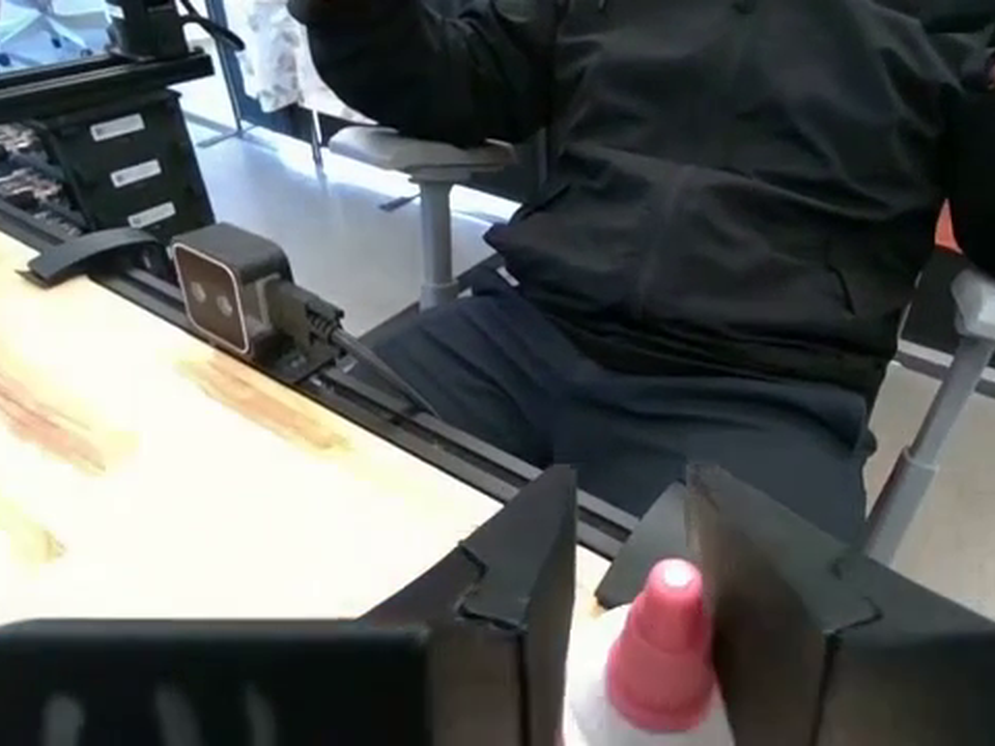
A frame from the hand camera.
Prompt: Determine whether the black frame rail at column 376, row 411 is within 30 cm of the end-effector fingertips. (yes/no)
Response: yes

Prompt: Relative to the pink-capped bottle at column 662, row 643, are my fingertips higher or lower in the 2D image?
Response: higher

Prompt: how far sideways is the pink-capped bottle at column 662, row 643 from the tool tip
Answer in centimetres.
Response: right: 0.1

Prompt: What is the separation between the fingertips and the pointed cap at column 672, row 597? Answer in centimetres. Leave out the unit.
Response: 2.7

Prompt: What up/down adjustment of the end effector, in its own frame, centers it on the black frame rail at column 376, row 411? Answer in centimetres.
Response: down: 5.3

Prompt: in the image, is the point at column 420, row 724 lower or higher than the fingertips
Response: lower

